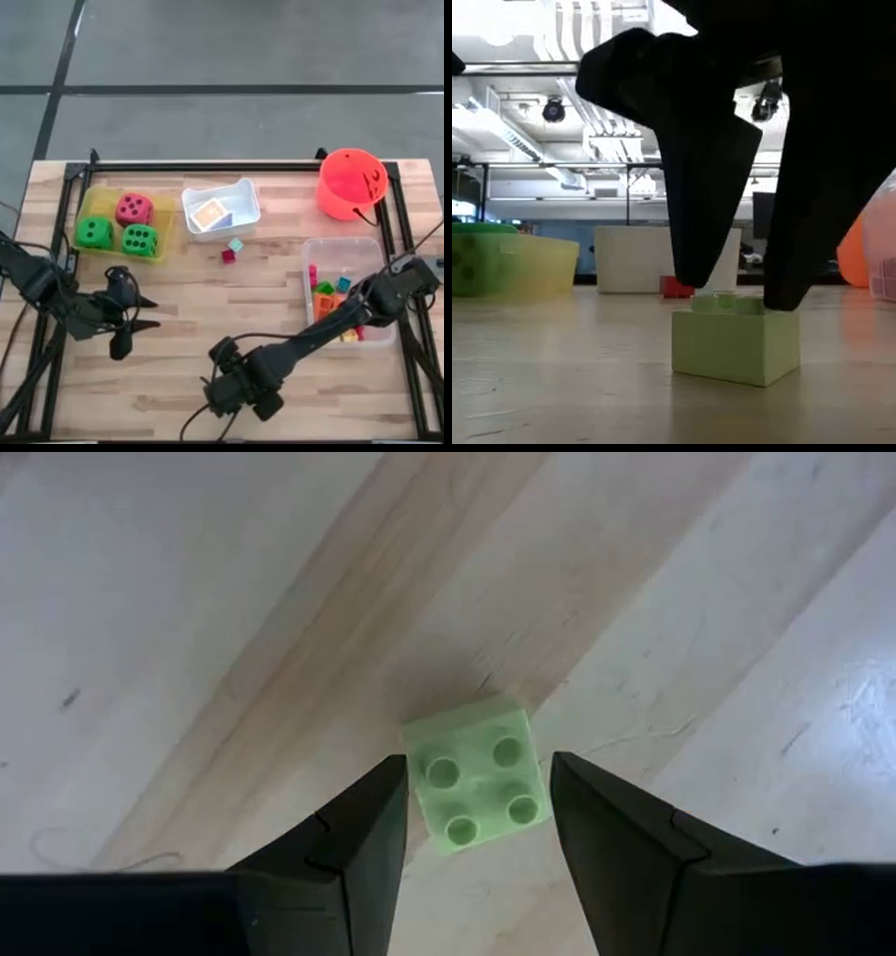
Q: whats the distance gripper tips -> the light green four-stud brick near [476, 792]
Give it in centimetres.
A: 0.6 cm
